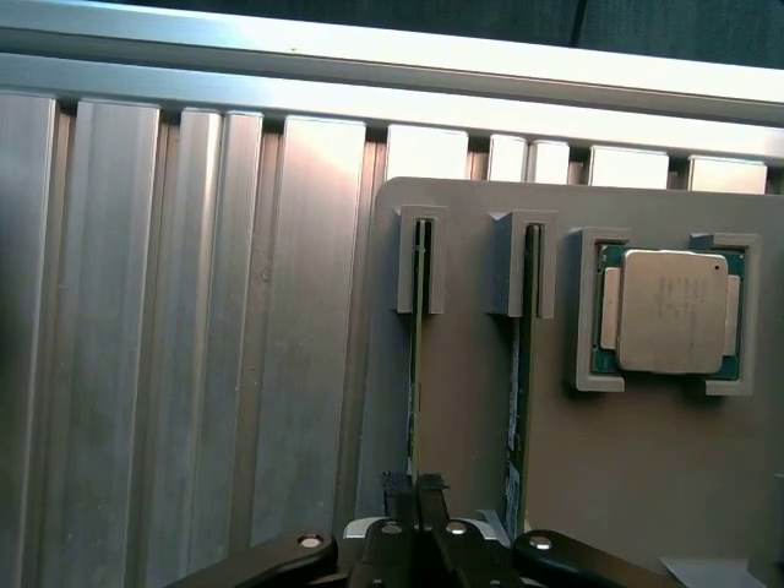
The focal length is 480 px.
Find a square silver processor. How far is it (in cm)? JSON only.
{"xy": [674, 290], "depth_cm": 16.7}
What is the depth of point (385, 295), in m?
0.184
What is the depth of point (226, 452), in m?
0.187
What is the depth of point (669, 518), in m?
0.182
